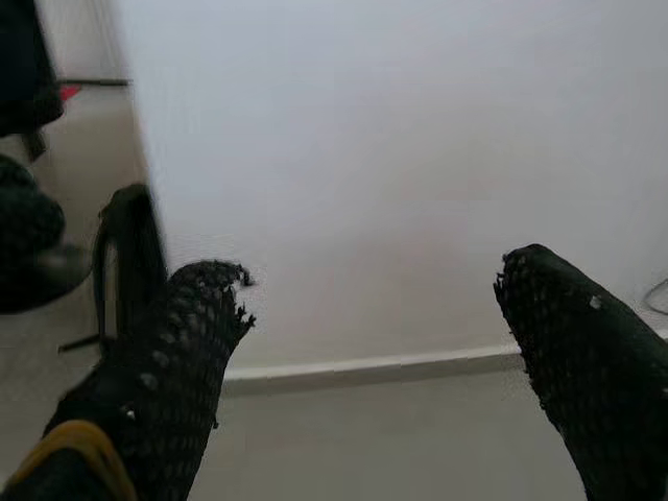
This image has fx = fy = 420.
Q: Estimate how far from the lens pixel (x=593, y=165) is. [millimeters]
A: ~777 mm.
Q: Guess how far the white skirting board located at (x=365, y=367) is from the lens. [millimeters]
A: ~945 mm.
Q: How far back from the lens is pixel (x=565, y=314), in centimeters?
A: ~7.7 cm.
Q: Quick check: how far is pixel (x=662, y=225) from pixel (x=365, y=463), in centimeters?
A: ~78.7 cm.
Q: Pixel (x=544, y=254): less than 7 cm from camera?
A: No.
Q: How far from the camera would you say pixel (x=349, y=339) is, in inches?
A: ~34.5 in.
